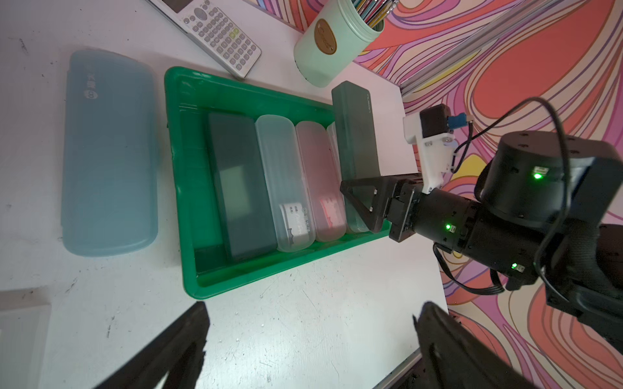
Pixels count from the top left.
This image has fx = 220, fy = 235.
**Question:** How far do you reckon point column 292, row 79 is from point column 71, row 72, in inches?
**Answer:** Roughly 12.6 inches.

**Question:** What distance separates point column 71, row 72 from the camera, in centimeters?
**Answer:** Roughly 23.6 centimeters from the viewpoint.

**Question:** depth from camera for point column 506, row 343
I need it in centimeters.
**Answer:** Depth: 57.2 centimeters.

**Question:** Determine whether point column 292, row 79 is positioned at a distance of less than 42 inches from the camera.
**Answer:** Yes

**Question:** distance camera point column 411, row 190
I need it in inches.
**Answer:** Roughly 9.8 inches.

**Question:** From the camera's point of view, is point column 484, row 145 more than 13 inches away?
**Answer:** Yes

